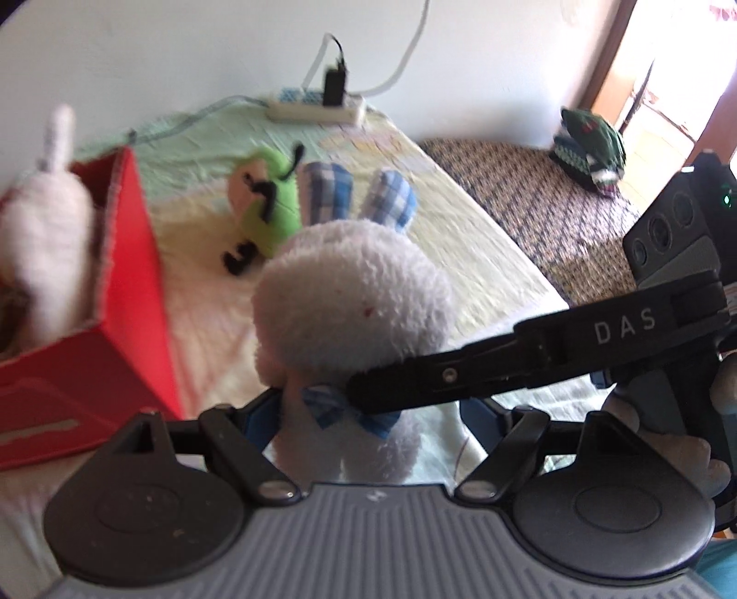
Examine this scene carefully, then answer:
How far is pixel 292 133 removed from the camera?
19.14 inches

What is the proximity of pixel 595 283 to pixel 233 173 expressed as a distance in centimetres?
66.2

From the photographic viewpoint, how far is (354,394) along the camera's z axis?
0.106m

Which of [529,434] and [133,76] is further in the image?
[133,76]

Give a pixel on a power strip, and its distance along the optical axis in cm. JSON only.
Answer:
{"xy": [318, 108], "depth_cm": 49.7}

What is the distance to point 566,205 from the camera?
0.772 meters

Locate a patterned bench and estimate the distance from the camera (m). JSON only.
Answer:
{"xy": [553, 194], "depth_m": 0.795}

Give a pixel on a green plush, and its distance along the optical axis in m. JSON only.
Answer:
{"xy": [272, 203], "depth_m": 0.268}

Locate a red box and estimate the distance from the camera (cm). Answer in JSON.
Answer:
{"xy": [129, 286], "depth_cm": 16.6}

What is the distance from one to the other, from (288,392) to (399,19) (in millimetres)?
785

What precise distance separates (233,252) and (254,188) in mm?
78

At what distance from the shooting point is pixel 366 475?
0.384 ft

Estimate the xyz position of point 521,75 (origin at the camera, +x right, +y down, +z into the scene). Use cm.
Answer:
(42.0, -69.3, 79.8)

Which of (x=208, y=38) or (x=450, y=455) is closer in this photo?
(x=450, y=455)

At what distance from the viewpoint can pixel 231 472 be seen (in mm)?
66

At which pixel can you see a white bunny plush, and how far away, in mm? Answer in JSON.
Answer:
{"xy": [355, 295], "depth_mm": 105}

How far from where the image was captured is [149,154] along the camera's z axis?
1.347 feet

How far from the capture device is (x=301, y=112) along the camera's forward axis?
49.9 cm

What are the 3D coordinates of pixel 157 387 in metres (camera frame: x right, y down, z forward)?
(-0.136, 0.049, 0.173)

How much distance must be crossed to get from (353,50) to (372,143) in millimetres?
299

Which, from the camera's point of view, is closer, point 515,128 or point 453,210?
point 453,210

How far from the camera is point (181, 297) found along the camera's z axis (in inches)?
10.78
